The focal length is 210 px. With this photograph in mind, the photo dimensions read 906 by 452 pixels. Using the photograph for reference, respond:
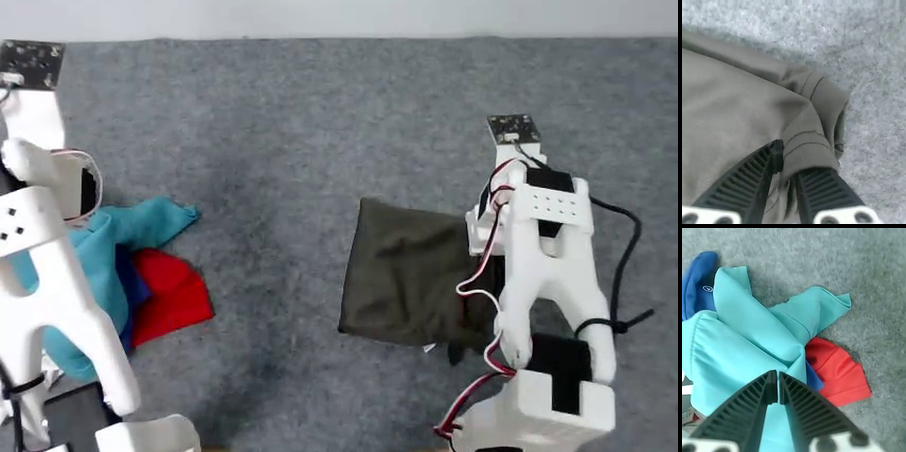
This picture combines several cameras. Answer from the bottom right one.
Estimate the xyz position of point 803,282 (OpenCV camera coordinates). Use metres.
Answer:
(0.012, -0.074, 0.274)

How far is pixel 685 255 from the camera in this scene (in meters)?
0.293

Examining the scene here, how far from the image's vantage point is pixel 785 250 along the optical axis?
0.906 feet

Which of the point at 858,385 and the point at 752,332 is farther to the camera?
the point at 858,385

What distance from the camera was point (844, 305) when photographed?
0.844 ft

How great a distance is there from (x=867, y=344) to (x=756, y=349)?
15.4 cm

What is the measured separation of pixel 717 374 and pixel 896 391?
21.4 cm

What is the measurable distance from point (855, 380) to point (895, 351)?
60 millimetres

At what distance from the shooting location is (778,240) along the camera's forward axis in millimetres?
277

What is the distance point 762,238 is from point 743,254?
32mm

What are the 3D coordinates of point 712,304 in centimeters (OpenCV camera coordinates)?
(-9.9, -4.3, 25.4)

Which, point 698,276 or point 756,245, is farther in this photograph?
point 756,245

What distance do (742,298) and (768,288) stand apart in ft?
0.270

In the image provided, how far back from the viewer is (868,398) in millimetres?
267

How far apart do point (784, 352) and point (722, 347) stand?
5.0cm

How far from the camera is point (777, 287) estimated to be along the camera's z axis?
0.911 ft

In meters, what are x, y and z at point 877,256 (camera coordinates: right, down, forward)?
(0.103, -0.103, 0.264)

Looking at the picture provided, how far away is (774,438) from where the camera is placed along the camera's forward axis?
0.551 ft

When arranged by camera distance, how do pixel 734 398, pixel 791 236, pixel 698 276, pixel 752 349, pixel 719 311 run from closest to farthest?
pixel 734 398, pixel 752 349, pixel 719 311, pixel 698 276, pixel 791 236

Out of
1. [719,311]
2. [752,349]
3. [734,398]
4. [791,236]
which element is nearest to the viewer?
[734,398]

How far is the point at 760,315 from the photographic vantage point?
0.634 feet

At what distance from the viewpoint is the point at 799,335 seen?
0.719 feet
